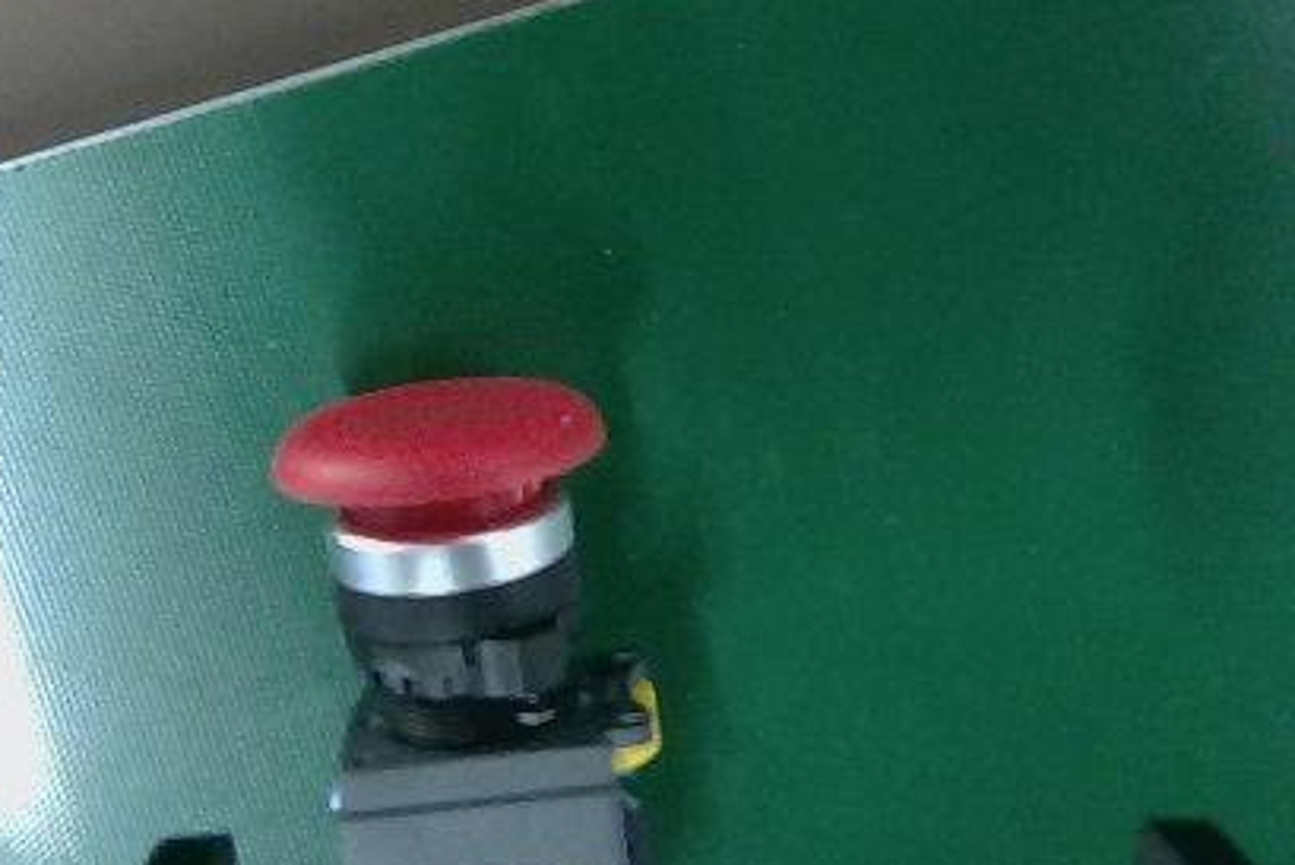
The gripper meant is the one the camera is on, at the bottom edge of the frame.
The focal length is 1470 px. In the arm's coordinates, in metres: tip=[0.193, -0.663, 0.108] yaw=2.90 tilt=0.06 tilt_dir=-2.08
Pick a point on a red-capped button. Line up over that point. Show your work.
Red-capped button: at (422, 461)
Where the gripper would land: (654, 752)
Offset right in the picture: about -0.026 m
Offset up in the picture: about 0.044 m
Picture right, in the arm's axes = (cos(yaw), sin(yaw)) = (cos(2.90), sin(2.90)) = (-0.971, 0.239)
Picture up, in the arm's axes = (-sin(yaw), cos(yaw)) = (-0.239, -0.971)
Move = offset right * picture right + offset up * picture up = -0.026 * (-0.971, 0.239) + 0.044 * (-0.239, -0.971) = (0.015, -0.049) m
New position = tip + move = (0.193, -0.663) + (0.015, -0.049) = (0.208, -0.712) m
Length of the move = sqrt(0.015^2 + (-0.049)^2) = 0.051 m
Lined up already (within 0.02 m)? 0.051 >= 0.02, so no
